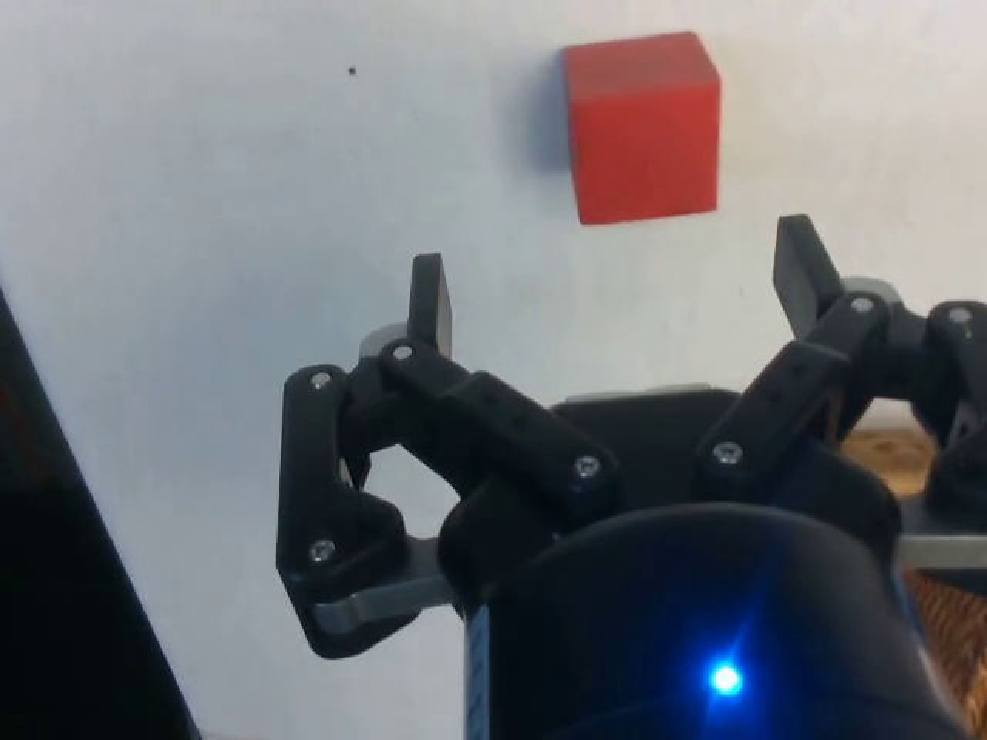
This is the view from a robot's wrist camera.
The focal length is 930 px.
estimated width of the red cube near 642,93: 4.9 cm.
